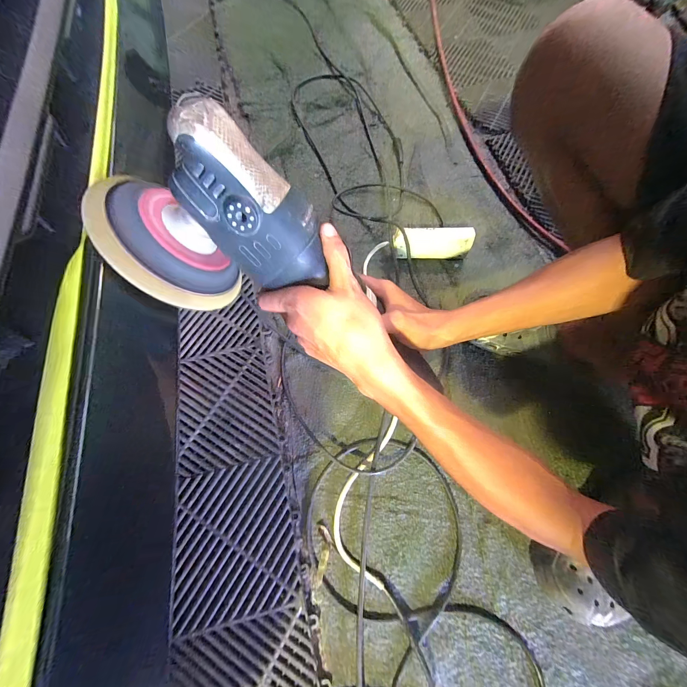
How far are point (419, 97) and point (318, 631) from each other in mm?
1183

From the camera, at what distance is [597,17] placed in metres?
0.27

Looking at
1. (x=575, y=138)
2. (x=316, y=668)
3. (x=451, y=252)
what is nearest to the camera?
(x=575, y=138)

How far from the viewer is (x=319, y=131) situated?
2.537ft

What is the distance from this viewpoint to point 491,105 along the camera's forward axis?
0.77 m

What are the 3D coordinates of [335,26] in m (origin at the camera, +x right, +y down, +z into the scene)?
(-0.026, -1.003, 0.928)

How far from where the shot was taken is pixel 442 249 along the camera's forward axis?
611 millimetres

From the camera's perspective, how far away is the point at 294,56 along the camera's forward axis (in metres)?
0.88

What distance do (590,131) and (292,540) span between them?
2.131 feet

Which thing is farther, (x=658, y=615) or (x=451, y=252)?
(x=451, y=252)

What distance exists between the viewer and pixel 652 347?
0.29m

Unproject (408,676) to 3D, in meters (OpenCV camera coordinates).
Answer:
(0.088, 0.447, 0.394)

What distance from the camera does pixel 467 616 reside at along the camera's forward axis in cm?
41.8

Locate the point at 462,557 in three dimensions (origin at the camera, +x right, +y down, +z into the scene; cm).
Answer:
(18.0, 32.5, 44.5)

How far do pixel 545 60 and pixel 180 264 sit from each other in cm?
41.8

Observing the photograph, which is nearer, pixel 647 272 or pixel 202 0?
pixel 647 272

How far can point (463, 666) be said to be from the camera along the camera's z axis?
1.309 ft

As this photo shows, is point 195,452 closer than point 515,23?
Yes

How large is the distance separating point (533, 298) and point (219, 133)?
0.34 meters

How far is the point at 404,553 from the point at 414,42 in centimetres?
134.8

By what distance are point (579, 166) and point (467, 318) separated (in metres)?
0.22

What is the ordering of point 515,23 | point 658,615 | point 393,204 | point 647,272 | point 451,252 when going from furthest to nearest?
1. point 515,23
2. point 393,204
3. point 451,252
4. point 647,272
5. point 658,615

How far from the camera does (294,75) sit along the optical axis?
85.4 cm
